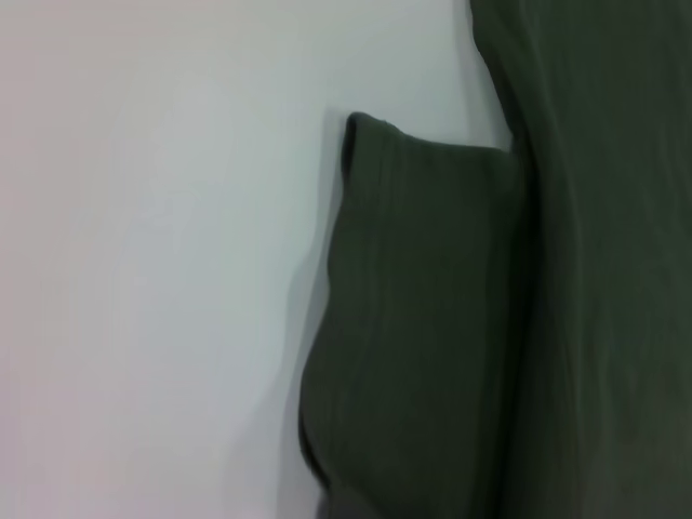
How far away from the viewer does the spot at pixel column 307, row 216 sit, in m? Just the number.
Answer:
0.226
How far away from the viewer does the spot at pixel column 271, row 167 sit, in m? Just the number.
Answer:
0.225
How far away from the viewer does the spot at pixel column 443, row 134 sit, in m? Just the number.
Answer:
0.270
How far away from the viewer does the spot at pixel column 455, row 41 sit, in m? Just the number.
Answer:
0.292
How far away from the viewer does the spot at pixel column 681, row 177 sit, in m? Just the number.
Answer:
0.345
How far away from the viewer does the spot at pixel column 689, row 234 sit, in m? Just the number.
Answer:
0.332
